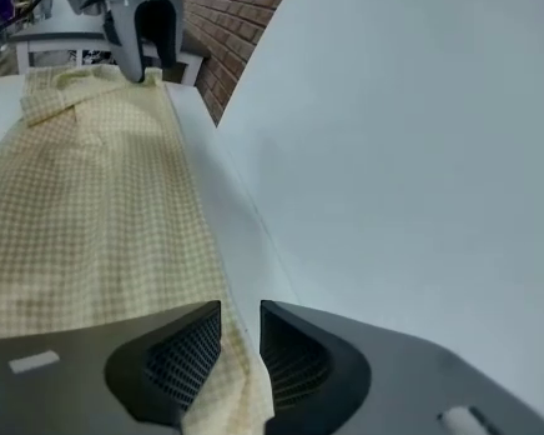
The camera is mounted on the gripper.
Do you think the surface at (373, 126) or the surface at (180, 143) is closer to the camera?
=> the surface at (373, 126)
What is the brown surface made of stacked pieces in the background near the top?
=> It is a brick wall.
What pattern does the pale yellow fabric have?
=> The pale yellow fabric has a small checkered pattern.
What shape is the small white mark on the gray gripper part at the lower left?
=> The small white mark is roughly rectangular.
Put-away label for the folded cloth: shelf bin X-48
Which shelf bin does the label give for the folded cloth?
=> The label gives shelf bin X-48.
